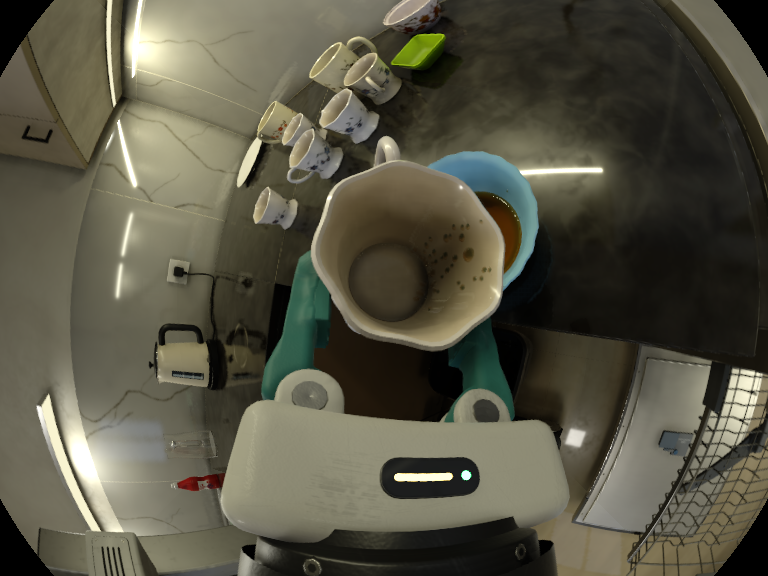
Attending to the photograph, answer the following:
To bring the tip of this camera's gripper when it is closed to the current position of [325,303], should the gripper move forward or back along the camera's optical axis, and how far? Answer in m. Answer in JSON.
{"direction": "back", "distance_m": 0.032}

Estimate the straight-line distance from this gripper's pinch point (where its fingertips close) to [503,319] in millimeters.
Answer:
117

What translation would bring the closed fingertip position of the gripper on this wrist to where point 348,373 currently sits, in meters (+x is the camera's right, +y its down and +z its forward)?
(-0.096, 0.223, 0.533)

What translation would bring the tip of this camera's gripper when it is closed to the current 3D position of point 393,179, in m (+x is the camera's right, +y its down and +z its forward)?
(-0.001, -0.041, -0.026)

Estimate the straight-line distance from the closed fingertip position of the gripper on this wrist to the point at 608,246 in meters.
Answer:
0.163

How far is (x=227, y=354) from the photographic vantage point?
64.6 centimetres

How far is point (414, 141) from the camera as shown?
0.283m

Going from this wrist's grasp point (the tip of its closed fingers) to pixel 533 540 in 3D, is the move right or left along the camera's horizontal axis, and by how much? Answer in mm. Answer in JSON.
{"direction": "right", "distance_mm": 23}

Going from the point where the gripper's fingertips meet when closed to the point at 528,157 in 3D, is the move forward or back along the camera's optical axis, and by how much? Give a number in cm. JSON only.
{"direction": "forward", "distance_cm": 6.7}

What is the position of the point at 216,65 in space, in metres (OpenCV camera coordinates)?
(-0.487, -0.647, 0.459)

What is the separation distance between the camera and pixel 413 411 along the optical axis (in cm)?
90.9

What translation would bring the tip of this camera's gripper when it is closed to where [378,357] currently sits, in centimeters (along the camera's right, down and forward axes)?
(-2.0, 20.0, 61.3)

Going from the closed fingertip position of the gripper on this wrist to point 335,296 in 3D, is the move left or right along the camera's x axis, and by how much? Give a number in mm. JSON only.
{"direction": "left", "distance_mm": 19}

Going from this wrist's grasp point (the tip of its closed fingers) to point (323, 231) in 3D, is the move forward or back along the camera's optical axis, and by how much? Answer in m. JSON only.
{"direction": "back", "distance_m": 0.042}

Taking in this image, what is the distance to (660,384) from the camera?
43.3 centimetres

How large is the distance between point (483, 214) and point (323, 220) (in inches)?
2.33

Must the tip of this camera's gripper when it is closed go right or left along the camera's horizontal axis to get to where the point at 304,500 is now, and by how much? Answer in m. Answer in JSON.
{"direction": "left", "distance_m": 0.017}

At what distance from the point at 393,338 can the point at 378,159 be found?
0.272 feet

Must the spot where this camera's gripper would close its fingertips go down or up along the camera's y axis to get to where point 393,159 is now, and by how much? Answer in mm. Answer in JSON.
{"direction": "up", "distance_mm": 49}
